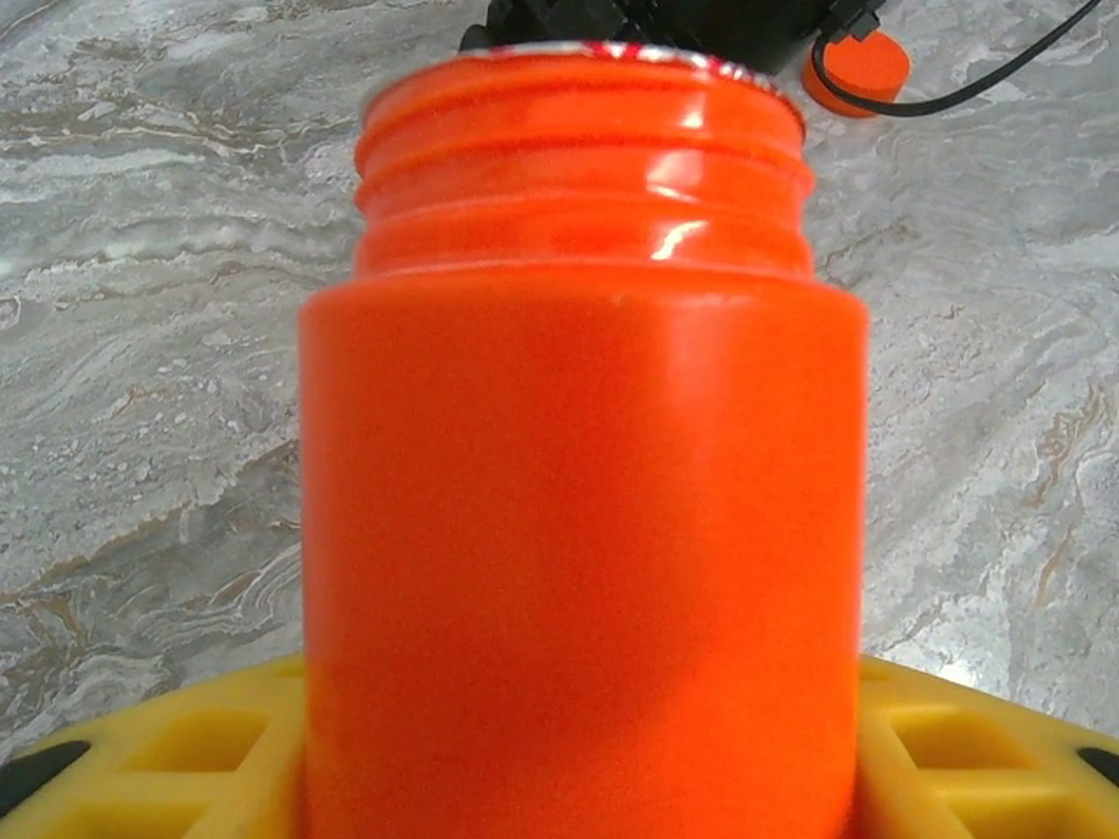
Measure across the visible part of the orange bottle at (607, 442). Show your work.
Physical span ≈ 4.9 cm
Endpoints: (303, 442), (862, 442)
Apparent span = 862 − 303 = 559 px
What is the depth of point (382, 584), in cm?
5.4
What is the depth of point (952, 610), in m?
0.243
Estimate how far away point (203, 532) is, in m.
0.231
